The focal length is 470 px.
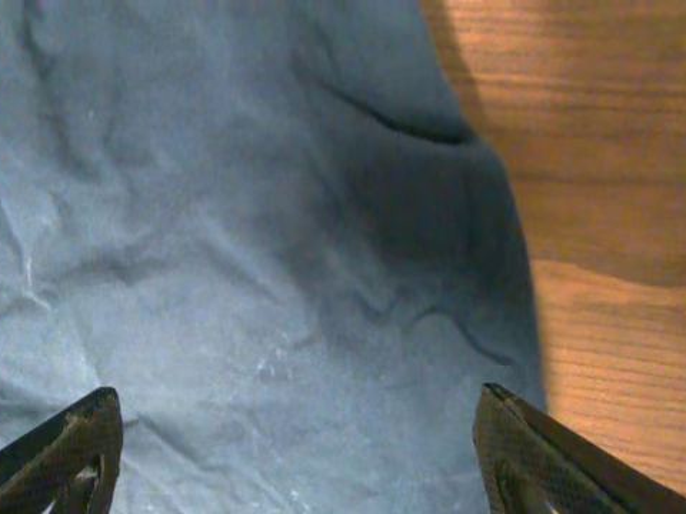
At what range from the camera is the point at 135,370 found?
0.637ft

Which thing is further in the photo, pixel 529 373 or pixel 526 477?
pixel 529 373

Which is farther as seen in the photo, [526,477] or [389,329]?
[389,329]

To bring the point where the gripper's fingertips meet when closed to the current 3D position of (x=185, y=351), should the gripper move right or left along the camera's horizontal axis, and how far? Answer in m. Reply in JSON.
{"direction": "left", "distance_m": 0.058}

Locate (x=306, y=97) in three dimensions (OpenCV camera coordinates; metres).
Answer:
(-0.015, -0.066, 0.191)

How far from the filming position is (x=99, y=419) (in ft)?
0.267

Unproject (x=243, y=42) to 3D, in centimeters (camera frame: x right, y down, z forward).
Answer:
(-4.2, -9.2, 19.3)

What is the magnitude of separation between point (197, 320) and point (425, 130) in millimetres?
122

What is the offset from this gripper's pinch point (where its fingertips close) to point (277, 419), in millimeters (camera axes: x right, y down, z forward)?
(-17, 33, 97)

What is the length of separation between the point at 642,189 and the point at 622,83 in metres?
0.041

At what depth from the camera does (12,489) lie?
57 mm

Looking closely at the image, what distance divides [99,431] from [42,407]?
0.151 m

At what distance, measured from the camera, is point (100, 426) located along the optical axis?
0.082 m

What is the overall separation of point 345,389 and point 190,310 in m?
0.073

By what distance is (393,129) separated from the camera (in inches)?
7.45

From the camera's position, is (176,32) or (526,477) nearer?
(526,477)

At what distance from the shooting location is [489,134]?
188 mm

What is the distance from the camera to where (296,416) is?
19.1cm

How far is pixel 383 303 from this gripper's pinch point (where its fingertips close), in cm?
10.0

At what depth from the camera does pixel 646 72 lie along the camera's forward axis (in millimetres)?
186

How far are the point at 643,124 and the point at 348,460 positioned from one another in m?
0.173

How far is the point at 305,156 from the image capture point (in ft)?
0.627

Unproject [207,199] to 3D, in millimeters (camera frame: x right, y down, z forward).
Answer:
(-58, -25, 193)

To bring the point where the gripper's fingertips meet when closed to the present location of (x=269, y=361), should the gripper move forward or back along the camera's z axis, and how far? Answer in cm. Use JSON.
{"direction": "forward", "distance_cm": 9.7}

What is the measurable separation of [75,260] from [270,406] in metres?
0.108
